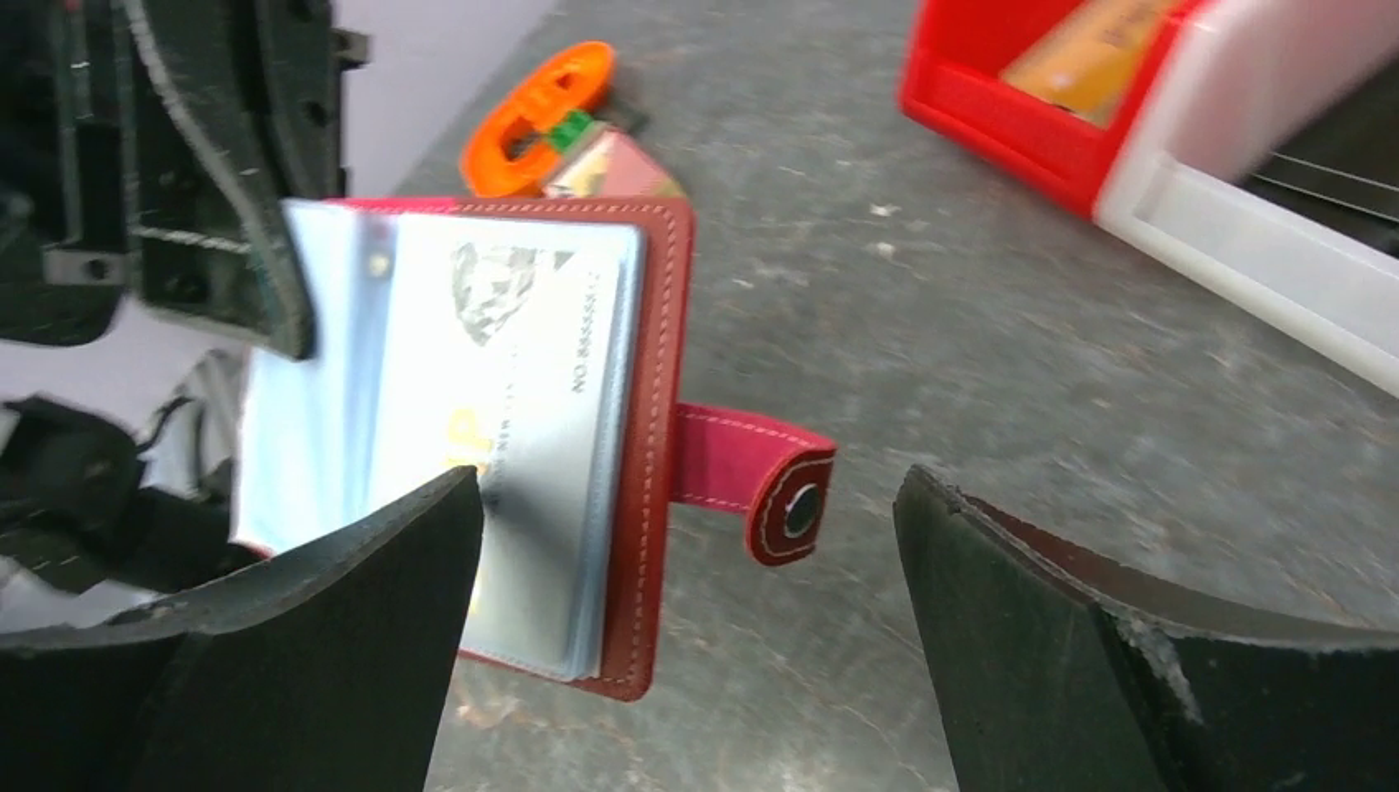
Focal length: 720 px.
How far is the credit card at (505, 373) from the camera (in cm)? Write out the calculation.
Physical size ≈ 9.2 cm
Edges: (476, 653), (522, 221)
Size in pixels = √((522 - 476)² + (653 - 221)²) = 434 px
Distance from the camera = focal length × physical size / size in pixels = 720 × 9.2 / 434 = 15.3 cm
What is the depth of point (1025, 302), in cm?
28.3
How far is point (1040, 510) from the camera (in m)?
0.242
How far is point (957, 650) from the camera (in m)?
0.112
